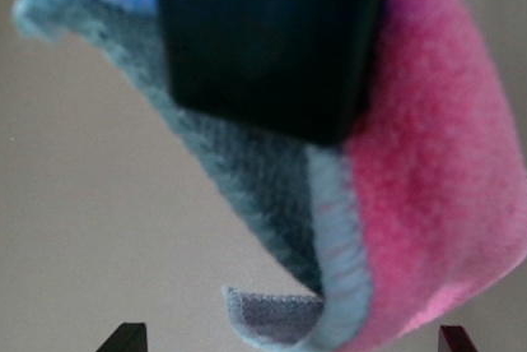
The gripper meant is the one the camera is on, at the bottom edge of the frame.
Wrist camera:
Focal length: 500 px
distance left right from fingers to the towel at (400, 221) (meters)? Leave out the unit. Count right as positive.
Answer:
0.030
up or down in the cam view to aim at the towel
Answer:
up
